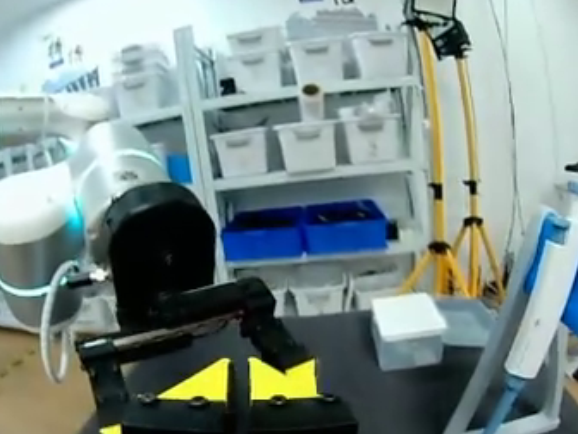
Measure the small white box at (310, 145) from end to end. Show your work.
Actual span ≈ 24.6 cm
Opposite edges: (283, 148), (334, 144)
Apparent span = √((334 - 283)² + (148 - 144)²) = 51 px
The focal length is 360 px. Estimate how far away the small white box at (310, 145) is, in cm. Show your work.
Depth = focal length · actual span / apparent span = 360 · 24.6 / 51 = 173.6 cm
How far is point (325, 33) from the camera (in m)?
2.02
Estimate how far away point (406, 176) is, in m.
2.11
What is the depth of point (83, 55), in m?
2.38
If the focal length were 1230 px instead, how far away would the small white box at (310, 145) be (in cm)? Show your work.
Depth = focal length · actual span / apparent span = 1230 · 24.6 / 51 = 593.3 cm
